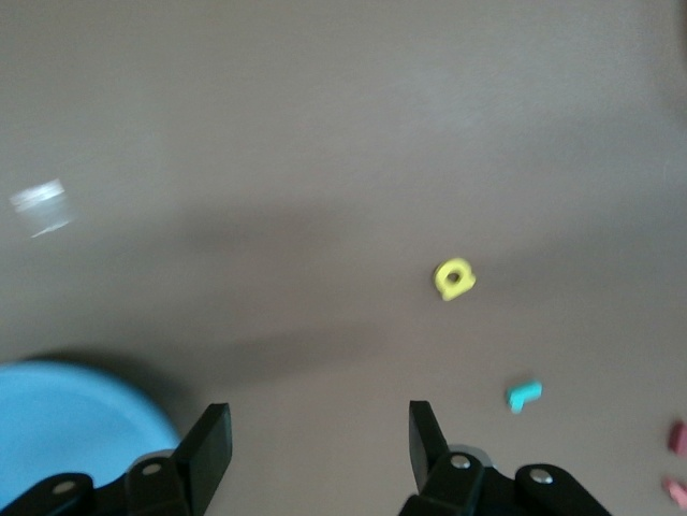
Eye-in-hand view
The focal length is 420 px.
Estimate the sideways and vertical offset of the blue plate at (64, 419) from the gripper's line of sight. No need to be exact.
Answer:
left by 20 cm and down by 7 cm
So how far away from us is the blue plate at (64, 419) in this picture? No need to be exact.
Answer:
roughly 31 cm
